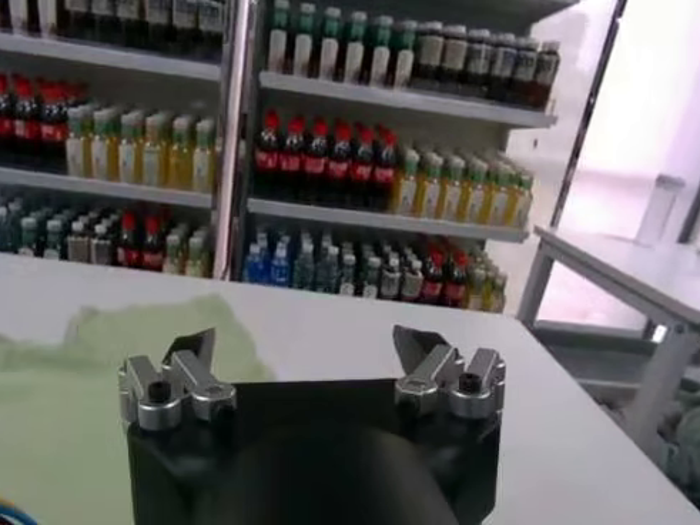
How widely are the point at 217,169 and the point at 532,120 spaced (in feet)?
3.04

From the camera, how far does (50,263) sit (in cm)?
58.4

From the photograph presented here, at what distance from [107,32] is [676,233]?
2437 millimetres

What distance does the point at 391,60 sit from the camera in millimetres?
1370

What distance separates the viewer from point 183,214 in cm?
157.1

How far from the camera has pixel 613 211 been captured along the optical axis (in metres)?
2.20

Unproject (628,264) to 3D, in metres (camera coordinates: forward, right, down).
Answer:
(1.093, 0.616, 0.005)

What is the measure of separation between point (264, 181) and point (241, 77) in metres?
0.31

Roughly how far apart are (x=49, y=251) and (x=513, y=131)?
1616 mm

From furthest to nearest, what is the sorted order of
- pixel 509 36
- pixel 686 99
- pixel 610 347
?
1. pixel 610 347
2. pixel 686 99
3. pixel 509 36

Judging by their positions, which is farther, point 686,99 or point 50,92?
point 686,99

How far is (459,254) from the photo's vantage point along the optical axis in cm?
160.0

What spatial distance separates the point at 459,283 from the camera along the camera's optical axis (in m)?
1.54

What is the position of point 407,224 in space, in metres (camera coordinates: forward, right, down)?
(1.450, 0.169, -0.114)

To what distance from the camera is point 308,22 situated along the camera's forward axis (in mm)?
1309

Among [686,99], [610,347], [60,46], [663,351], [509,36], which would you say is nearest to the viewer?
[663,351]

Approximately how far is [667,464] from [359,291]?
0.96 meters

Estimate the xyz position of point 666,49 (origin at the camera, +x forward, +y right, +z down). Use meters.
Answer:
(1.963, 1.247, -0.842)

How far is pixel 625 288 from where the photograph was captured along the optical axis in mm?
1022

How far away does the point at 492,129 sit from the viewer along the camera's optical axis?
5.757ft

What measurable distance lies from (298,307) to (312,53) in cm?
99.8

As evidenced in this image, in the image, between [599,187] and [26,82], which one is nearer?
[26,82]

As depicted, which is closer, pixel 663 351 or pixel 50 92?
pixel 663 351
